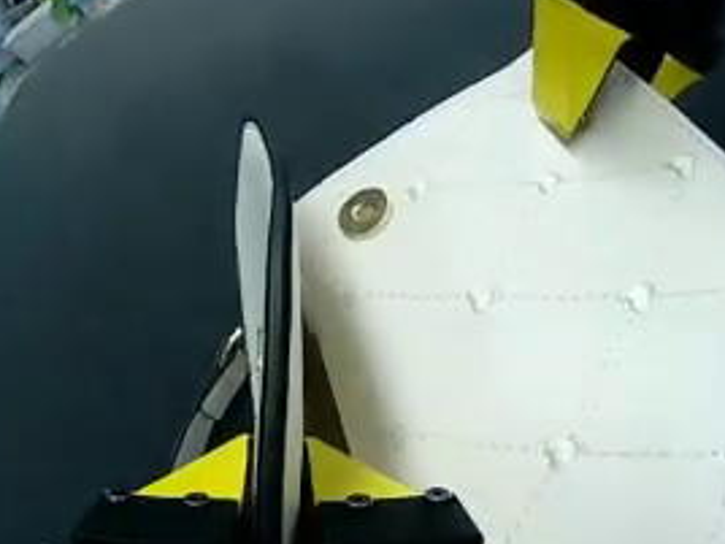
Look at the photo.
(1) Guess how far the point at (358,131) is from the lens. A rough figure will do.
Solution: Close to 282 mm.
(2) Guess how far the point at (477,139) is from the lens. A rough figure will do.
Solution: Close to 176 mm.
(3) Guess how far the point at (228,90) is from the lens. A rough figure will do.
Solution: Close to 357 mm.
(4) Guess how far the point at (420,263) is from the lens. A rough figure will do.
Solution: Close to 164 mm.
